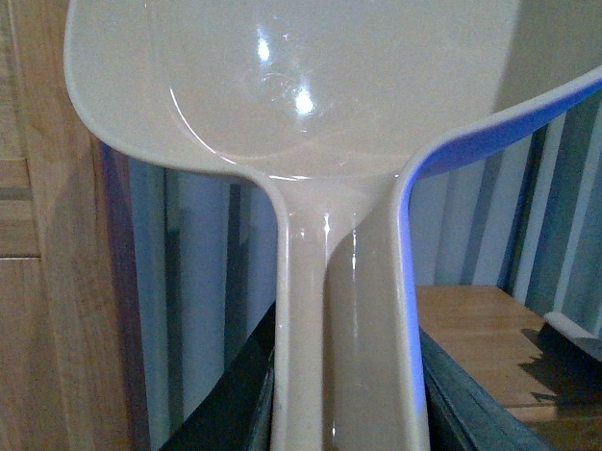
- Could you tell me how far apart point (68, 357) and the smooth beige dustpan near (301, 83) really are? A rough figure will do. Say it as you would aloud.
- twenty-nine centimetres
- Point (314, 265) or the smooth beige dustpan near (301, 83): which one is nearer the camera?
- point (314, 265)
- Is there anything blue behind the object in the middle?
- Yes, a blue-grey backdrop
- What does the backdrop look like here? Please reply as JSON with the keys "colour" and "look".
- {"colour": "blue-grey", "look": "vertical folds or ridges"}
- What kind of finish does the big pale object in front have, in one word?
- Glossy
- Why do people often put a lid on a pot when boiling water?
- To heat it faster
